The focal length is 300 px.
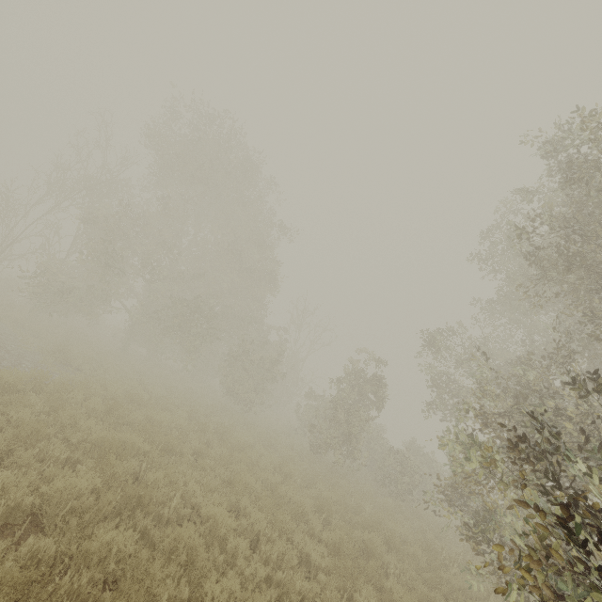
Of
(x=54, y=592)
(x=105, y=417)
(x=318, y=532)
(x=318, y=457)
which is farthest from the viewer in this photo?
(x=318, y=457)

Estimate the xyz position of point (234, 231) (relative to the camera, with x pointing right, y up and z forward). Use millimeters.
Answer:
(-4833, 5039, 21938)

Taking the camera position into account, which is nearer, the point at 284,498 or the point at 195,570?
the point at 195,570

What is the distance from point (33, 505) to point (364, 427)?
45.2ft

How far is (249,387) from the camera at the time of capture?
1850 centimetres

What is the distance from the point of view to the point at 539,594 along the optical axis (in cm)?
293

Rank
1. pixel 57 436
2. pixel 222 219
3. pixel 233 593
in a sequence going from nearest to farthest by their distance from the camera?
pixel 233 593 < pixel 57 436 < pixel 222 219

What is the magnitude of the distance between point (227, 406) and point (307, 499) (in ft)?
32.3

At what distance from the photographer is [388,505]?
1279cm

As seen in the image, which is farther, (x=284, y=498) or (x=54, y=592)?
(x=284, y=498)

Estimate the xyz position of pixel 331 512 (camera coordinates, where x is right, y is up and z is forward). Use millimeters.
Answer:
(881, -6084, 8672)

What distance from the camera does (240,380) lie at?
18.7 meters

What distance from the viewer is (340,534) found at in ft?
22.9

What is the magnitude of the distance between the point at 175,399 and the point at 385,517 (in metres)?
9.70

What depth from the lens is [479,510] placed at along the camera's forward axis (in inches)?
348

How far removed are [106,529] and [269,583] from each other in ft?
9.47

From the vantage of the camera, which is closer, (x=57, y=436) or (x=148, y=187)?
(x=57, y=436)

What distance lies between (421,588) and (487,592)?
231 centimetres

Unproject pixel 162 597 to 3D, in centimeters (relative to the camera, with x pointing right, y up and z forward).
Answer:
(-163, -348, 353)

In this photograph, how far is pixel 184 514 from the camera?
5.77m

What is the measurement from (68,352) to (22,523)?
1136cm

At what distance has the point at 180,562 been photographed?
177 inches

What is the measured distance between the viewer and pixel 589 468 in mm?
3584
